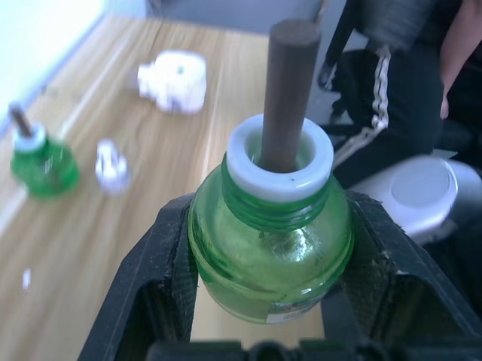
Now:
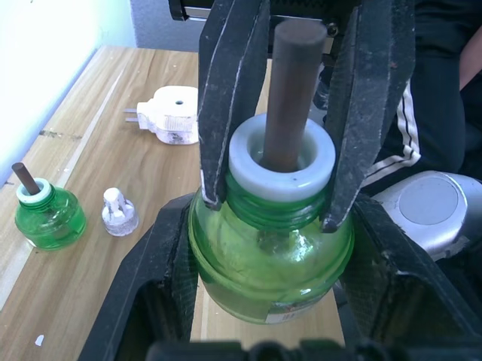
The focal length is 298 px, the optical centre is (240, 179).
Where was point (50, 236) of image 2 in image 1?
[43, 184]
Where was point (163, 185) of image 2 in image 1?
[158, 148]
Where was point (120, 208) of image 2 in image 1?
[113, 166]
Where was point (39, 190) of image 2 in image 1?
[35, 137]
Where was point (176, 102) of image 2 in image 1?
[177, 70]
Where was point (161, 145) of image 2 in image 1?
[159, 112]
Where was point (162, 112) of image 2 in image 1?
[162, 79]
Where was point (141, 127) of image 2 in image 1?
[141, 95]
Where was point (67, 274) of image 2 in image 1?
[57, 221]
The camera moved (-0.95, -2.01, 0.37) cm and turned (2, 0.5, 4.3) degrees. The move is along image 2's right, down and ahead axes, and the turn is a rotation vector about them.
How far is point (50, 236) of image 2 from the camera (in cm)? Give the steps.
In image 1: (43, 184)
Lens distortion: small
Corrected for the turn = (43, 184) rotated by (-2, -0.5, -4.3) degrees = (40, 209)
Disparity in y = 209 − 236 = -27 px
Pixels from centre = 209 − 179 = 30 px
Depth = (focal length × move down − pixels from centre × move ahead) / disparity = (298 × (-2.01) − 30 × 0.37) / (-27) = (-598.98 − 11.1) / (-27) = -610.08 / (-27) = 22.6 cm
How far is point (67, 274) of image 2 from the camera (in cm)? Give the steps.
In image 1: (57, 221)
Lens distortion: small
Corrected for the turn = (57, 221) rotated by (-2, -0.5, -4.3) degrees = (56, 246)
Disparity in y = 246 − 274 = -28 px
Pixels from centre = 246 − 179 = 67 px
Depth = (focal length × move down − pixels from centre × move ahead) / disparity = (298 × (-2.01) − 67 × 0.37) / (-28) = (-598.98 − 24.79) / (-28) = -623.77 / (-28) = 22.3 cm
